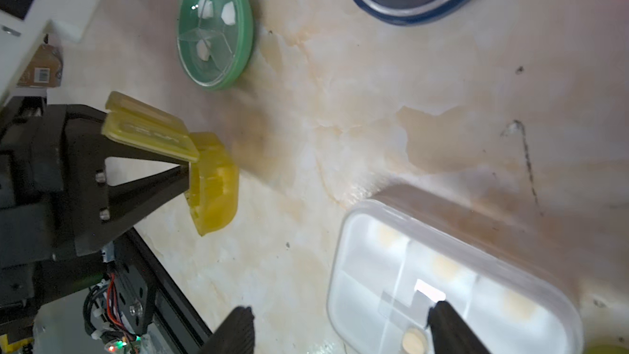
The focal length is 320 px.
Would the frosted white rectangular pillbox located at (487, 262) remain out ahead of the end effector after it moves 6 cm forward? No.
How far the fingers are from the small yellow translucent rectangular pillbox located at (216, 189)? Roughly is fine. Reply in plain English. 12 cm.
Align with the frosted white rectangular pillbox located at (487, 262): left or right? Reply in plain English. Confirmed: right.
